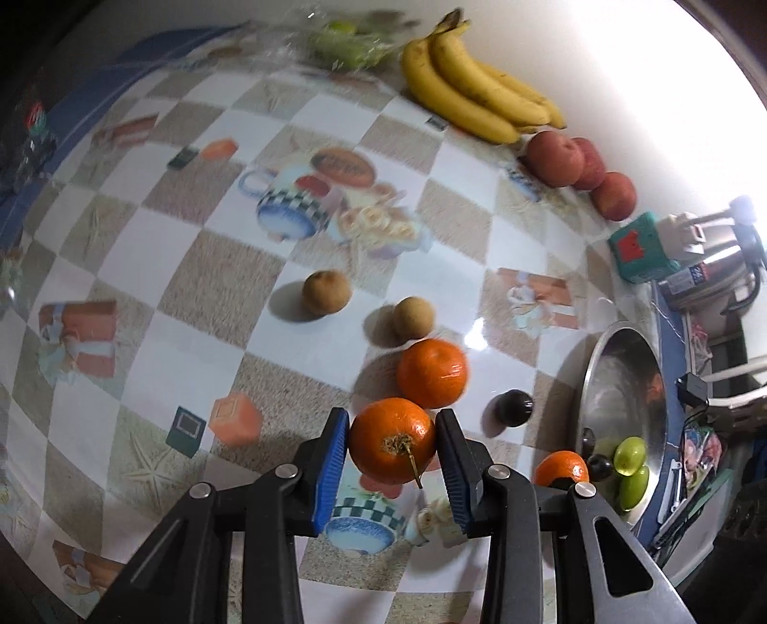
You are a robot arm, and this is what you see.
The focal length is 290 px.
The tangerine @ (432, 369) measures 0.04 m across.
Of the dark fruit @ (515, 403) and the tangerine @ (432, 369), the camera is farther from the dark fruit.
